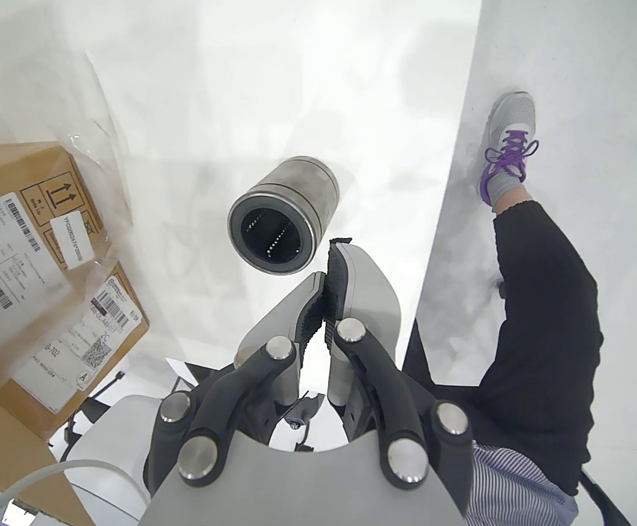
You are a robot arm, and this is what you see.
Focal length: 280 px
### Is the white table near (x=290, y=56) in excess of 30cm from the lens? Format: JSON
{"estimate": false}

### Quick one: the spot at pixel (x=600, y=114) or the cardboard box near (x=16, y=256), which is farther out from the camera? Format: JSON
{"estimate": "spot at pixel (x=600, y=114)"}

### Which sits further from the lens, the spot at pixel (x=355, y=148) or the spot at pixel (x=558, y=415)? Format: JSON
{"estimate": "spot at pixel (x=558, y=415)"}

